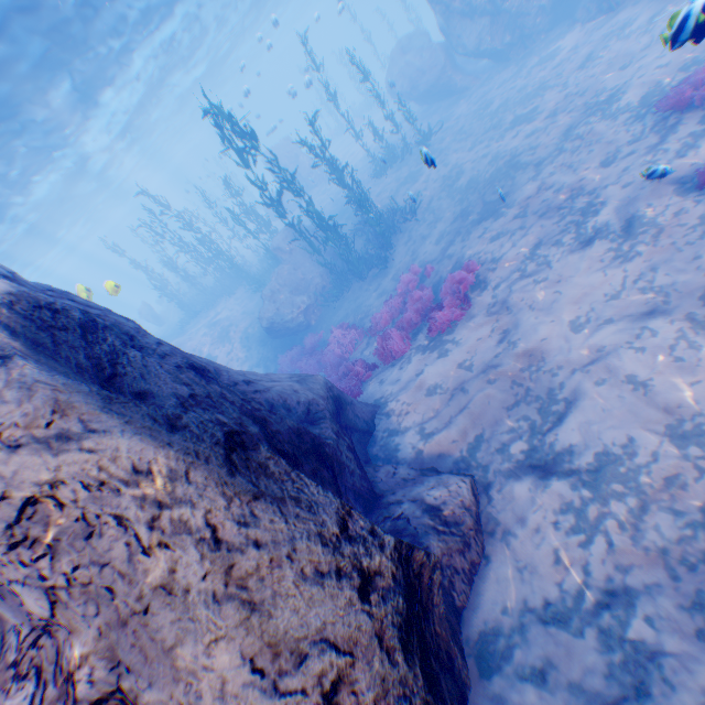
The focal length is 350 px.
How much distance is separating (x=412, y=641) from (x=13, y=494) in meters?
3.02

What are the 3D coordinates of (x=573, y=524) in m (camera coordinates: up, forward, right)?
(-2.27, 4.64, 2.91)

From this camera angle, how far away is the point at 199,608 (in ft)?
7.38

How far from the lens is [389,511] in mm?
5020

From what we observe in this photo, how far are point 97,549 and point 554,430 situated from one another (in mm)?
5918

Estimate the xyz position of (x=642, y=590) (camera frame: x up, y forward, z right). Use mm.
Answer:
(-2585, 3820, 3146)

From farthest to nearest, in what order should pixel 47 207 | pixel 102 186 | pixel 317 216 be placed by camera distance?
pixel 102 186 → pixel 47 207 → pixel 317 216

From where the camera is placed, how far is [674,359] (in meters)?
5.21

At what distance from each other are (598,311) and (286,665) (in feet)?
23.1

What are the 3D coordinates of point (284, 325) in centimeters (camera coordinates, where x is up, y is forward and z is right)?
(135, 1769, -340)

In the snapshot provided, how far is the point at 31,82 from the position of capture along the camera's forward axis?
14562 millimetres

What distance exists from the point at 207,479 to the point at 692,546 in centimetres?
515

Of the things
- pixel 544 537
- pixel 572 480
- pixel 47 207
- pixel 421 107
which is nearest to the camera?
pixel 544 537

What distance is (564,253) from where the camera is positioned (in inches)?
310

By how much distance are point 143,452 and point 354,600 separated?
182 cm

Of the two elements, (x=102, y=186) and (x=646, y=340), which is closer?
(x=646, y=340)

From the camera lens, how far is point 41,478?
2289 millimetres

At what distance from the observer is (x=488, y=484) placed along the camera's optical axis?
5.60m

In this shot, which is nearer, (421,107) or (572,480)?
(572,480)

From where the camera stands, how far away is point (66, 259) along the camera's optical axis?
57.9 meters

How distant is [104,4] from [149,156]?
3713 centimetres

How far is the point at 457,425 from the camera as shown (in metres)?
6.70

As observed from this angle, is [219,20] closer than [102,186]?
Yes
